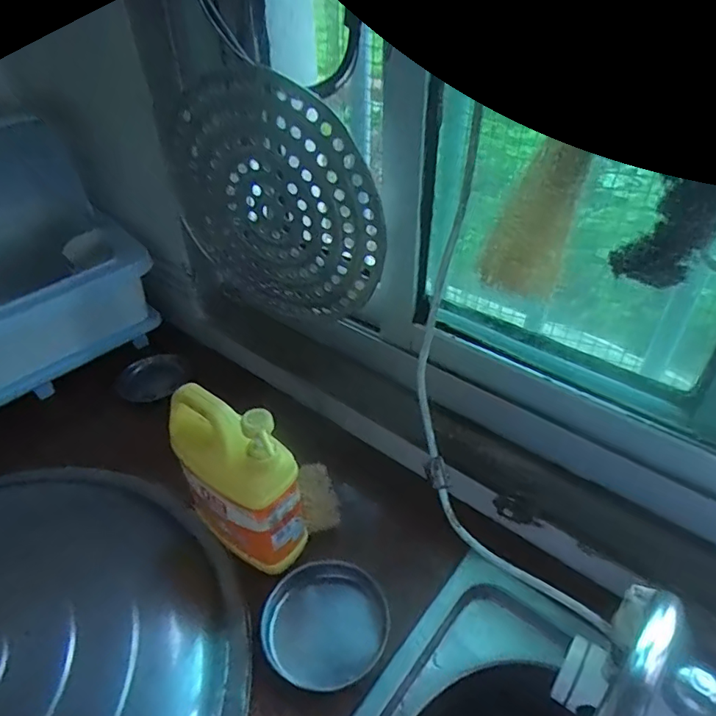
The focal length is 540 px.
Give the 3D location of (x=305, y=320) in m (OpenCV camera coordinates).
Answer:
(-0.071, -0.050, 0.721)

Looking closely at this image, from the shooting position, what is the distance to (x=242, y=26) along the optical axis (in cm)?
56.7

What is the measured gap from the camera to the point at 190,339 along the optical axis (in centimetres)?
91.3

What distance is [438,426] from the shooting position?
664 mm

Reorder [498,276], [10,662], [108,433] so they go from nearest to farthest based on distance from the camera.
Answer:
[498,276], [10,662], [108,433]

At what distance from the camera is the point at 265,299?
72.1 centimetres

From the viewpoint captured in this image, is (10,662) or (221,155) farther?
(221,155)

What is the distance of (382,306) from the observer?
2.099ft

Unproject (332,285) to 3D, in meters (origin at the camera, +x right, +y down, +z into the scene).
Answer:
(-0.030, -0.086, 0.635)

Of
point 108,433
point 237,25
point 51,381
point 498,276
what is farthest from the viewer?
point 108,433

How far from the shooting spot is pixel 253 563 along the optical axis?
1.903 feet

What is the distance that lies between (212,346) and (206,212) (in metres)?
0.29

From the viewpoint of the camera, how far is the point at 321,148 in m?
0.53

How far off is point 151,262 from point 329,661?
25.24 inches

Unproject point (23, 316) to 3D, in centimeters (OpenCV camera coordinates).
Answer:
(-47.8, -5.9, 76.6)

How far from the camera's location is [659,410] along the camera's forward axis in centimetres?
50.7

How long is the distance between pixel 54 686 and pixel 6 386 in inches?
19.61

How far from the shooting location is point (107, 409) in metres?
0.95

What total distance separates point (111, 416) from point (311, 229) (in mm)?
594

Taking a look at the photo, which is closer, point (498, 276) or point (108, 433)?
point (498, 276)

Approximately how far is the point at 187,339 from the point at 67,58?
0.43 m

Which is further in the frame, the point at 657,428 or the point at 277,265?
the point at 277,265

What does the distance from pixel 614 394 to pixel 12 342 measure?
0.82m
